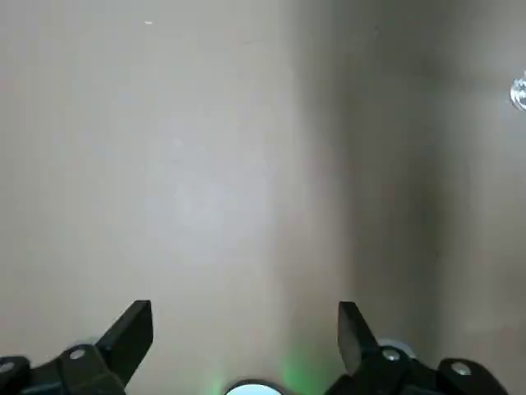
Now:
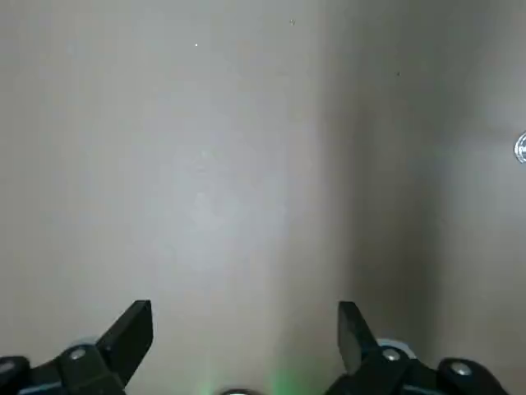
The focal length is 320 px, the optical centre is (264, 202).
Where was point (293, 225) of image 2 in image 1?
[275, 207]
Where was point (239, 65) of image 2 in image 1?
[184, 39]
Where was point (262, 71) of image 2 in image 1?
[210, 42]
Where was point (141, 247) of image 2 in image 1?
[118, 255]
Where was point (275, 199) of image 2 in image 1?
[250, 182]
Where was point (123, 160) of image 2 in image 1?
[78, 166]
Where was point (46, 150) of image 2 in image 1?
out of view
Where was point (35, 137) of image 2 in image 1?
out of view
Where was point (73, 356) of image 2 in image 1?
on the gripper
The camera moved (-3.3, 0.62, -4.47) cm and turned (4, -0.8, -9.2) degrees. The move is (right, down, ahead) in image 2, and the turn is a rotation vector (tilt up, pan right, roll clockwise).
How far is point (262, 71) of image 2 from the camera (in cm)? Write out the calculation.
Same point in image 1: (210, 42)
Lens distortion: small
With the camera's turn undone = (210, 42) rotated by (-4, 0.8, 9.2) degrees = (240, 63)
Disparity in x = 240 - 262 = -22 px
Pixels from centre = 240 - 264 = -24 px
Depth = (focal length * move right - pixels from centre * move ahead) / disparity = (320 * (-3.3) - (-24) * (-4.47)) / (-22) = (-1056 - 107.28) / (-22) = -1163.28 / (-22) = 52.9 cm
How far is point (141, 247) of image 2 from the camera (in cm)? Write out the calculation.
Same point in image 1: (118, 255)
Lens distortion: small
With the camera's turn undone = (118, 255) rotated by (-4, 0.8, 9.2) degrees = (113, 254)
Disparity in x = 113 - 141 = -28 px
Pixels from centre = 113 - 264 = -151 px
Depth = (focal length * move right - pixels from centre * move ahead) / disparity = (320 * (-3.3) - (-151) * (-4.47)) / (-28) = (-1056 - 674.97) / (-28) = -1730.97 / (-28) = 61.8 cm
